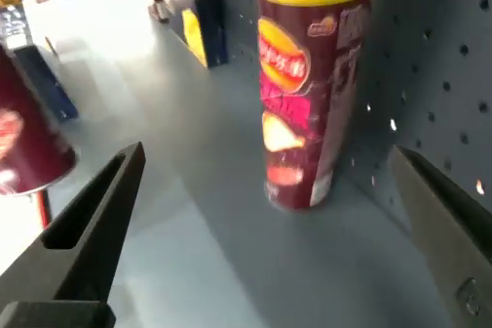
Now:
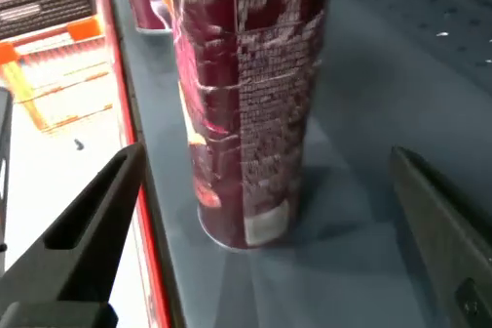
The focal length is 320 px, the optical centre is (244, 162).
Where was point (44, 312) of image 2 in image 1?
on the gripper
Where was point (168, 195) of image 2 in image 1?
hidden
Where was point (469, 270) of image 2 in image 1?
on the gripper
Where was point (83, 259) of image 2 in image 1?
on the gripper
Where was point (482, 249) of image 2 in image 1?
on the gripper
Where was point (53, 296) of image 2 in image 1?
on the gripper
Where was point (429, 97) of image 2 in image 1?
hidden
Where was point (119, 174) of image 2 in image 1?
on the gripper
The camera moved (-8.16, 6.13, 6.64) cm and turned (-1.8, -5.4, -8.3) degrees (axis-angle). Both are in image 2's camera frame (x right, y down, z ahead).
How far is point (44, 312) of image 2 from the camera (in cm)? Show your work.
Match in image 1: it moves with the camera, so can't triangulate
Depth: about 6.0 cm
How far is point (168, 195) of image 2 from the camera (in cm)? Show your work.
Match in image 1: hidden, so can't triangulate
Depth: about 24.5 cm
